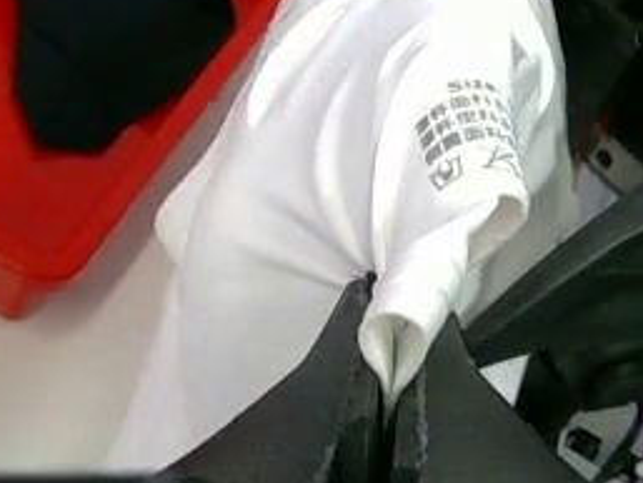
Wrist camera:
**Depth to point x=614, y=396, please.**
Approx. 51.8 centimetres

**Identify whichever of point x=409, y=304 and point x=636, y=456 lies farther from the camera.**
Point x=636, y=456

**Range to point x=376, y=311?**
Approx. 12.7 centimetres

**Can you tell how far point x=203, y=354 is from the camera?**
Approx. 19.2 centimetres

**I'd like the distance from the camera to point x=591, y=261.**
Approx. 20.1 centimetres

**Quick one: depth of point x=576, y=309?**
Approx. 21.1 centimetres

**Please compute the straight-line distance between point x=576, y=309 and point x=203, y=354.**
Approx. 8.1 centimetres

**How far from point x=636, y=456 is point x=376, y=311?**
Approx. 56.9 centimetres

